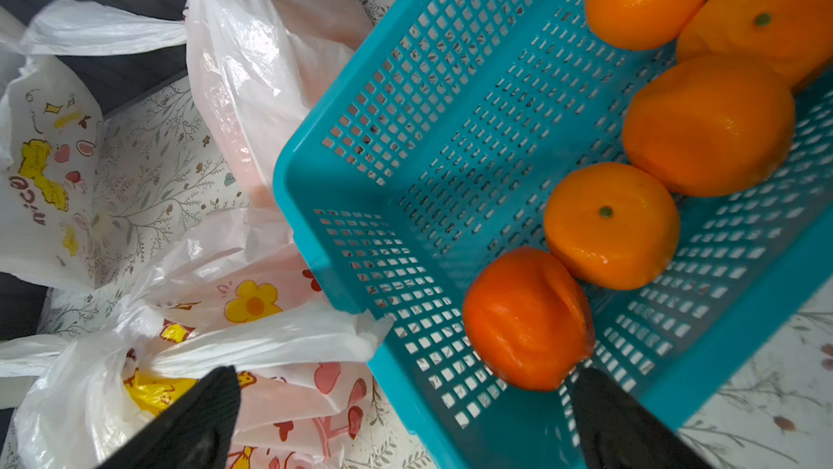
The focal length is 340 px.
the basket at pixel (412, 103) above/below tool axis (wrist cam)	Up: 1.9 cm.
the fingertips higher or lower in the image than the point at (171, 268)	Lower.
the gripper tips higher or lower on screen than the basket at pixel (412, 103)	Lower.
